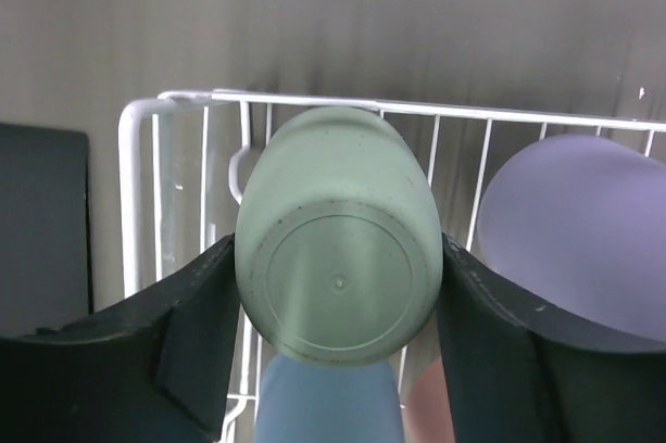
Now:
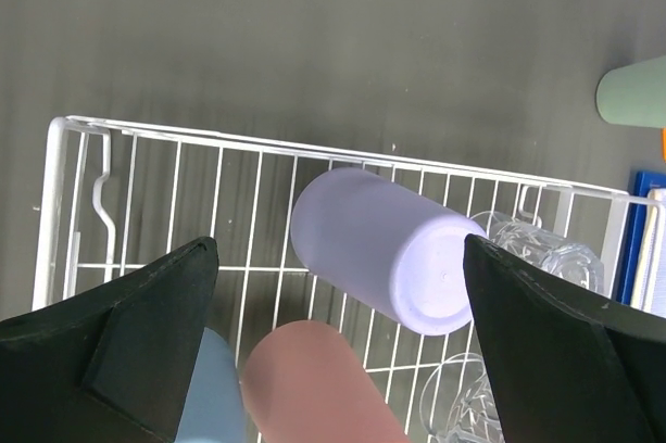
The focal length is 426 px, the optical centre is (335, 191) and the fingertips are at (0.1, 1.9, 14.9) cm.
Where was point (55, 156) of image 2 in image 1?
[130, 146]
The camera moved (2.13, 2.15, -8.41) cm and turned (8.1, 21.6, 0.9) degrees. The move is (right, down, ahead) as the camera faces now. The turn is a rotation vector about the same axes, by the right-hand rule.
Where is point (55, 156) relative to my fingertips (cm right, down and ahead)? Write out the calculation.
Match in image 1: (130, 146)
Lens distortion: small
With the camera's turn undone = (130, 146) rotated by (-8.1, -21.6, -0.9) degrees = (-125, 208)
Shift in x = -125 - 55 = -180 px
Pixels from centre = -125 - 335 = -460 px
Depth = (focal length * move right - pixels from centre * move ahead) / shift = (426 * 2.13 - (-460) * (-8.41)) / (-180) = (907.38 - 3868.6) / (-180) = -2961.22 / (-180) = 16.5 cm
Right of the camera = (x - centre x) * depth / focal length = (55 - 335) * 16.5 / 426 = -10.8 cm
Down from the camera = (y - centre y) * depth / focal length = (156 - 191) * 16.5 / 426 = -1.4 cm
Offset = (right, down, depth) - fingertips = (-10.8, -1.4, 16.5) - (0.1, 1.9, 14.9) = (-10.9, -3.3, 1.6) cm
Would the fingertips close on that exact spot? no
